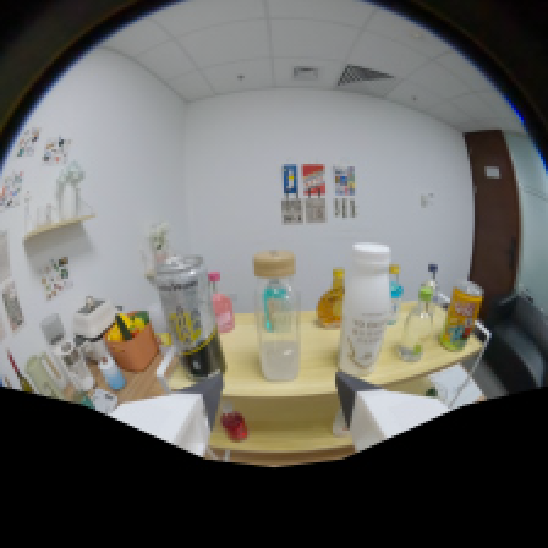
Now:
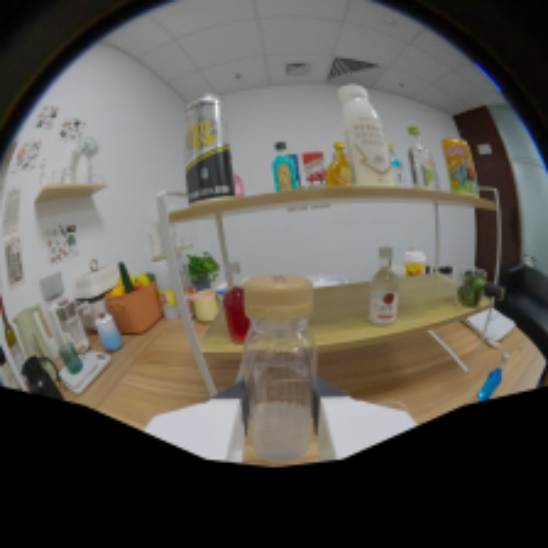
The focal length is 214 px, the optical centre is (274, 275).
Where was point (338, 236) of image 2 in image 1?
[333, 251]
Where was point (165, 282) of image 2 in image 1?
[159, 325]
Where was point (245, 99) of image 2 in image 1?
[248, 100]
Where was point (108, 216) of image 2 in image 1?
[100, 240]
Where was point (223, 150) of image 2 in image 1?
[209, 341]
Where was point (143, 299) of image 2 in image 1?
[140, 343]
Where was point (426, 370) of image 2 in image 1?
hidden
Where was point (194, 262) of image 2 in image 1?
hidden
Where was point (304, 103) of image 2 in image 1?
[309, 110]
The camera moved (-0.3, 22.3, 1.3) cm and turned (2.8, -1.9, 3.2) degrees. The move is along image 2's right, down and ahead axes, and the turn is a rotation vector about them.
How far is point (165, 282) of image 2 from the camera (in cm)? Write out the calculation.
Same point in image 1: (159, 325)
Lens distortion: too large to triangulate
Depth ≈ 68.6 cm
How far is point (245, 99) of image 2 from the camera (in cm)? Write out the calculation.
Same point in image 1: (248, 100)
Lens distortion: too large to triangulate
Depth ≈ 165.0 cm
